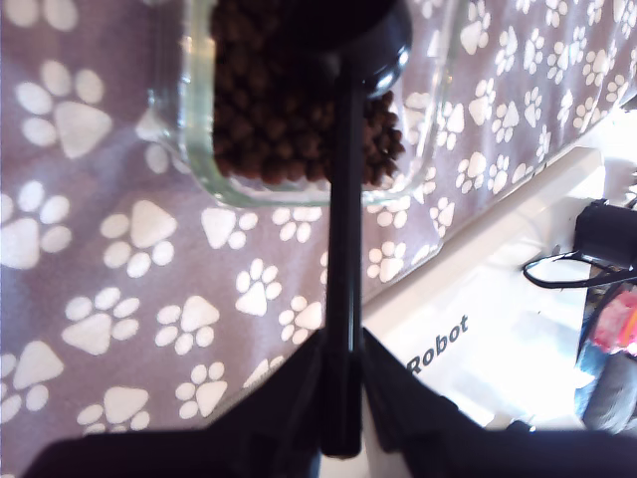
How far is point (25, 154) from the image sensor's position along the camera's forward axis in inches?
6.04

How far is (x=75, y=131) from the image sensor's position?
161 millimetres

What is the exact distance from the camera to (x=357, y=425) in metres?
0.102

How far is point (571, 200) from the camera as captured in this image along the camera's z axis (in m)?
0.474

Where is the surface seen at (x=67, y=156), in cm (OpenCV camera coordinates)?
(-9.3, -3.1, 16.2)

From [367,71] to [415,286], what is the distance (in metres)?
0.211

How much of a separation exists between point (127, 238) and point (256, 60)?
0.294 ft

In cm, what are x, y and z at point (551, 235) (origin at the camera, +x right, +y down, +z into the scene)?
(23.3, -0.9, 46.5)

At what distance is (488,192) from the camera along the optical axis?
1.234ft

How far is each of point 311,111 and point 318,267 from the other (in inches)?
4.77

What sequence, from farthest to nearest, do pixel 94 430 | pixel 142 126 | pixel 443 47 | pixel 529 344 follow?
pixel 529 344 > pixel 443 47 > pixel 94 430 > pixel 142 126

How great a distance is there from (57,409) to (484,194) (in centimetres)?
32.4

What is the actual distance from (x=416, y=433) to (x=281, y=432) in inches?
0.90

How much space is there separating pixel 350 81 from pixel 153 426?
0.191 metres

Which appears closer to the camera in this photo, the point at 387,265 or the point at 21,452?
the point at 21,452

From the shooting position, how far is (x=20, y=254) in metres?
0.162

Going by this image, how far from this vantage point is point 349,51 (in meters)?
0.147

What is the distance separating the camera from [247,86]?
5.98 inches

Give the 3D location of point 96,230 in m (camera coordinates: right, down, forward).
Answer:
(-0.090, -0.005, 0.177)

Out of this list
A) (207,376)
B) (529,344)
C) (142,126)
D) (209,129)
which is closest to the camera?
(209,129)

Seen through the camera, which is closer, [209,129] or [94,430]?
[209,129]

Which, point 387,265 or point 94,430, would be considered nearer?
point 94,430

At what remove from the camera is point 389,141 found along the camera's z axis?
0.639 ft
